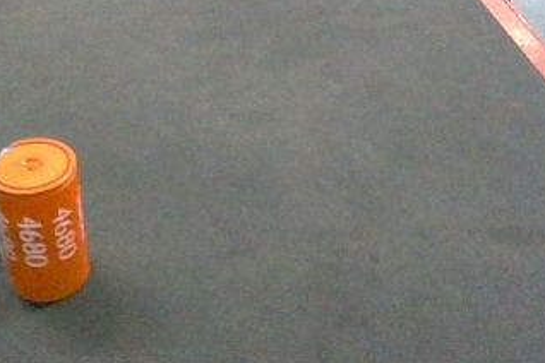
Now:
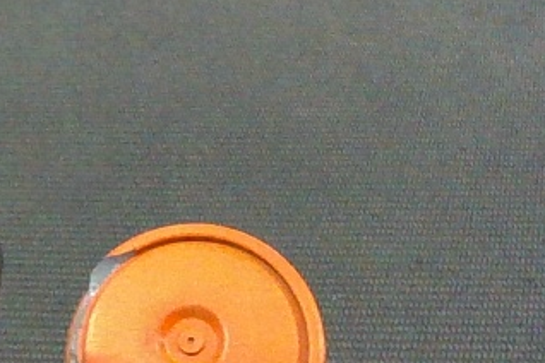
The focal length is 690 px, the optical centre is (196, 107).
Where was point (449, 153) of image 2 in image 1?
[195, 172]
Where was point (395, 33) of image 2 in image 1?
[187, 124]
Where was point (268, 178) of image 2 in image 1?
[102, 179]
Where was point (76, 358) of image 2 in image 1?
out of view
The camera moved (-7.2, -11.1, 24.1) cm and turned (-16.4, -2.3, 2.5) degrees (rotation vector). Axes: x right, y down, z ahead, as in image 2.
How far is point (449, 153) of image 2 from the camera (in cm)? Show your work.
Same point in image 1: (195, 172)
Lens distortion: small
Without the rotation = (195, 172) rotated by (16.4, 2.3, -2.5) degrees = (222, -28)
Disparity in x = 222 - 449 = -227 px
Pixels from centre = 222 - 196 = 26 px
Depth = (focal length * move right - pixels from centre * move ahead) / disparity = (690 * (-7.2) - 26 * 24.1) / (-227) = (-4968 - 626.6) / (-227) = -5594.6 / (-227) = 24.6 cm
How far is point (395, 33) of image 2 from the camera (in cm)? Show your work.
Same point in image 1: (187, 124)
Lens distortion: small
Without the rotation = (187, 124) rotated by (16.4, 2.3, -2.5) degrees = (211, -78)
Disparity in x = 211 - 395 = -184 px
Pixels from centre = 211 - 196 = 15 px
Depth = (focal length * move right - pixels from centre * move ahead) / disparity = (690 * (-7.2) - 15 * 24.1) / (-184) = (-4968 - 361.5) / (-184) = -5329.5 / (-184) = 29.0 cm
